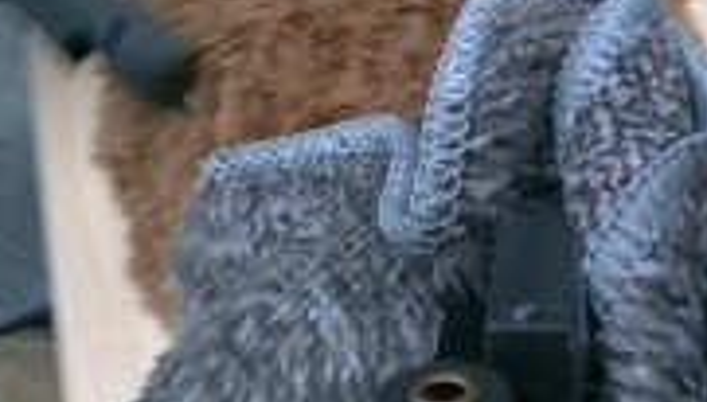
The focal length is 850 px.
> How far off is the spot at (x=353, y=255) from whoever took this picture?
10.6 centimetres.
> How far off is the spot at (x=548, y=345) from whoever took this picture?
7.0 centimetres.
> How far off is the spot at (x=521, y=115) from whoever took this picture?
10.2 centimetres.
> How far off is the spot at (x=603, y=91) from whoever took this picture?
9.3 centimetres.
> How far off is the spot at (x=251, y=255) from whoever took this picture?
11.5 centimetres.
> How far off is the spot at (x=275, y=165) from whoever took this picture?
13.0 centimetres.
